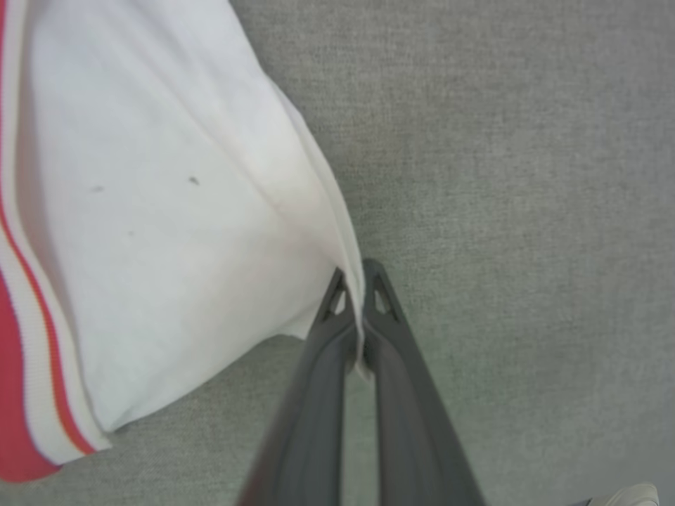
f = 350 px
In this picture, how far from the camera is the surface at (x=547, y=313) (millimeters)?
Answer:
Approximately 129 millimetres.
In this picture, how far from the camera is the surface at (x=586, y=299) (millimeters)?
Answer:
Approximately 130 millimetres.
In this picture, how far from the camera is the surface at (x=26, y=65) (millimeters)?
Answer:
Approximately 94 millimetres.
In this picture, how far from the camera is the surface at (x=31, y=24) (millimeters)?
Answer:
Approximately 92 millimetres.
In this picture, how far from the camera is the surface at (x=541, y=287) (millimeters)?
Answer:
Approximately 127 millimetres.
